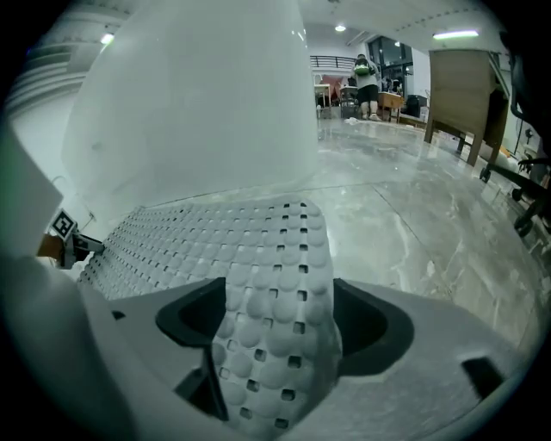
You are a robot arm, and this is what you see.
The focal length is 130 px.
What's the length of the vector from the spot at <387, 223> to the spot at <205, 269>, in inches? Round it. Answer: Around 10in.
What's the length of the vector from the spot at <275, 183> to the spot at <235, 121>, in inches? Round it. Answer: Around 6in.
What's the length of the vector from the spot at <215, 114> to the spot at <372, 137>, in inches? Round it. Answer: Around 33in.
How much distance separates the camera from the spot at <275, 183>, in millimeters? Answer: About 289mm from the camera.
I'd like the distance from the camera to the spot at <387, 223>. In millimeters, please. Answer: Looks like 149mm.
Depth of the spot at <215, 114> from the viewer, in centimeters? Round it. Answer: Estimated at 20cm.
